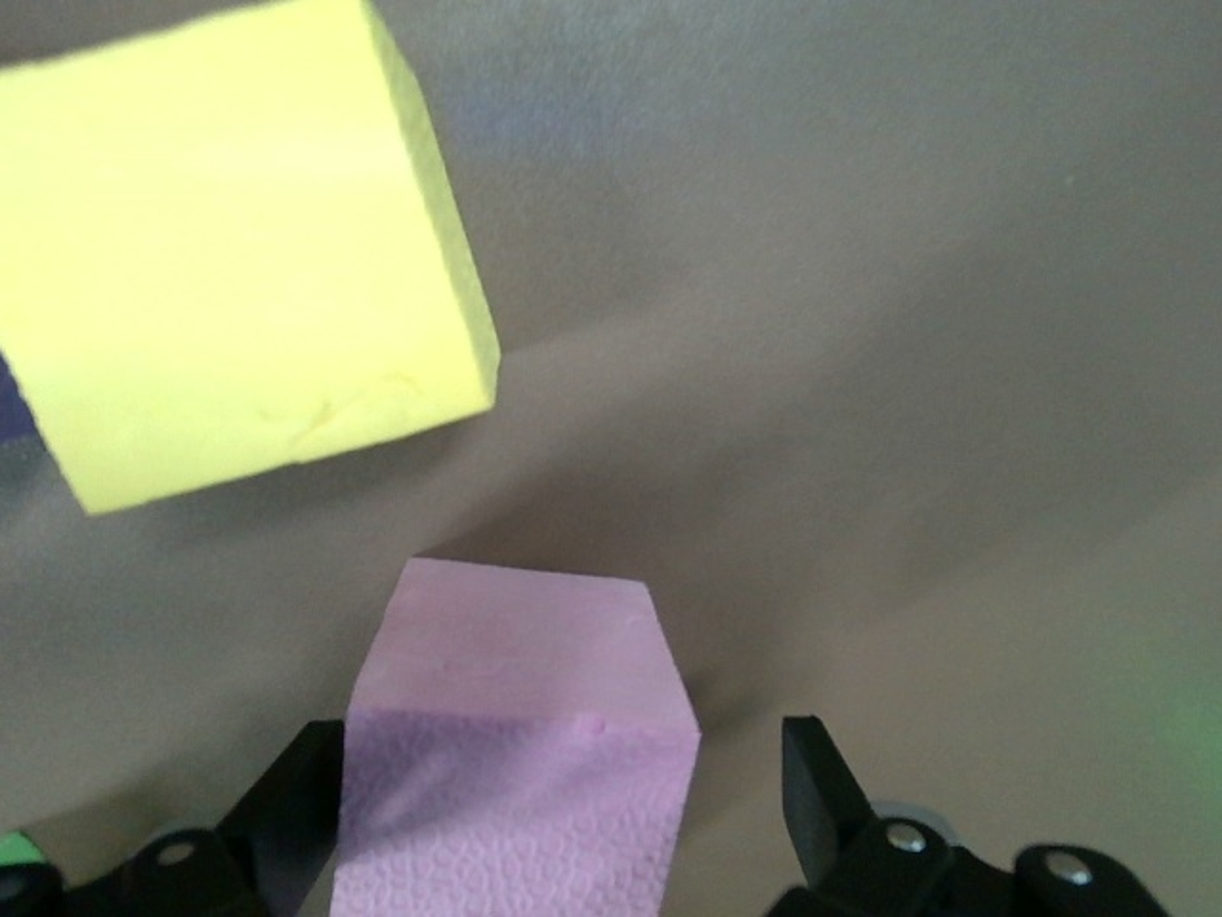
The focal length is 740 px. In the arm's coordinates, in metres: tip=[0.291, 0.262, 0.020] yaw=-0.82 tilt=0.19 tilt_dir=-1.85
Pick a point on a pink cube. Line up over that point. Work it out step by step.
Pink cube: pixel (516, 765)
Where the gripper would land: (566, 730)
Offset right in the picture ≈ -0.010 m
Offset up in the picture ≈ 0.017 m, ignoring height (the point only appears below the landing spot because of the viewpoint)
Picture right, in the arm's axes = (cos(yaw), sin(yaw)) = (cos(-0.82), sin(-0.82)) = (0.682, -0.731)
Picture up, in the arm's axes = (-sin(yaw), cos(yaw)) = (0.731, 0.682)
Move = offset right × picture right + offset up × picture up = -0.010 × (0.682, -0.731) + 0.017 × (0.731, 0.682) = (0.006, 0.019) m
Target = tip + move = (0.291, 0.262) + (0.006, 0.019) = (0.297, 0.281) m
Distance to move = √(0.006² + 0.019²) = 0.01992 m
Lined up before the move (within 0.02 m)? 0.01992 < 0.02, so yes
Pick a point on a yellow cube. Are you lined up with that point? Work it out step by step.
Yellow cube: pixel (239, 249)
Where the gripper would land: (566, 730)
Offset right in the picture ≈ -0.045 m
Offset up in the picture ≈ 0.103 m
Picture right, in the arm's axes = (cos(yaw), sin(yaw)) = (cos(-0.82), sin(-0.82)) = (0.682, -0.731)
Picture up, in the arm's axes = (-sin(yaw), cos(yaw)) = (0.731, 0.682)
Move = offset right × picture right + offset up × picture up = -0.045 × (0.682, -0.731) + 0.103 × (0.731, 0.682) = (0.045, 0.103) m
Target = tip + move = (0.291, 0.262) + (0.045, 0.103) = (0.336, 0.365) m
Distance to move = √(0.045² + 0.103²) = 0.112 m
Lined up (within 0.02 m)? 0.112 ≥ 0.02, so no
